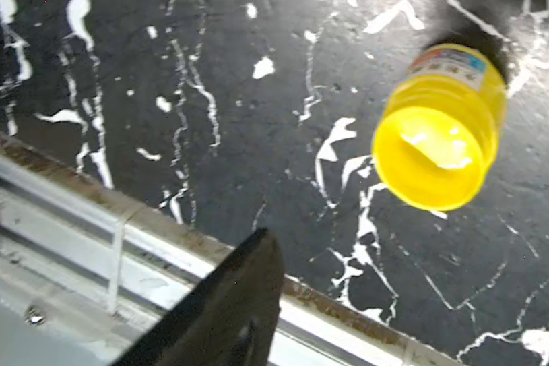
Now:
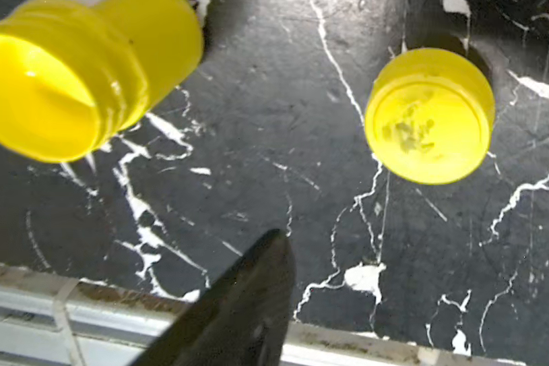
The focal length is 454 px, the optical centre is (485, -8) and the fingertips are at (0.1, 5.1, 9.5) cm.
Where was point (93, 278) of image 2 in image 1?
[291, 274]
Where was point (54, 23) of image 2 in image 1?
[460, 104]
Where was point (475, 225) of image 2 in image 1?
out of view
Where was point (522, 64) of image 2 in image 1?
out of view
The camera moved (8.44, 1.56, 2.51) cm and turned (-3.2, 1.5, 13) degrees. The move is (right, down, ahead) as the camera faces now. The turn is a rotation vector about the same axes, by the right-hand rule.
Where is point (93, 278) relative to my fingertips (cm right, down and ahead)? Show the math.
In image 1: (291, 274)
Lens distortion: small
Corrected for the turn = (291, 274) rotated by (3.2, -1.5, -13) degrees = (348, 279)
Parallax in x = 348 - 93 = 255 px
Pixels from centre = 348 - 485 = -137 px
Depth = (focal length * move right - pixels from centre * move ahead) / parallax = (454 * 8.44 - (-137) * 2.51) / 255 = (3831.76 - (-343.87)) / 255 = 4175.63 / 255 = 16.4 cm
Right of the camera ≈ -14.2 cm
Down from the camera ≈ 9.7 cm
From the fingertips = (right, down, depth) - fingertips = (-14.2, 9.7, 16.4) - (0.1, 5.1, 9.5) = (-14.3, 4.6, 6.9) cm
Would the fingertips close on that exact spot? no
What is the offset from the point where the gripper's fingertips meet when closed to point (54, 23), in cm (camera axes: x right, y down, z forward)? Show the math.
In image 1: (460, 104)
Lens distortion: small
Corrected for the turn = (460, 104) rotated by (3.2, -1.5, -13) degrees = (471, 82)
Parallax in x = 471 - 54 = 417 px
Pixels from centre = 471 - 485 = -14 px
Depth = (focal length * move right - pixels from centre * move ahead) / parallax = (454 * 8.44 - (-14) * 2.51) / 417 = (3831.76 - (-35.14)) / 417 = 3866.9 / 417 = 9.3 cm
Right of the camera = (x - centre x) * depth / focal length = (54 - 485) * 9.3 / 454 = -8.8 cm
Down from the camera = (y - centre y) * depth / focal length = (23 - (-8)) * 9.3 / 454 = 0.6 cm
From the fingertips = (right, down, depth) - fingertips = (-8.8, 0.6, 9.3) - (0.1, 5.1, 9.5) = (-8.9, -4.5, -0.2) cm
Would the fingertips close on that exact spot? no
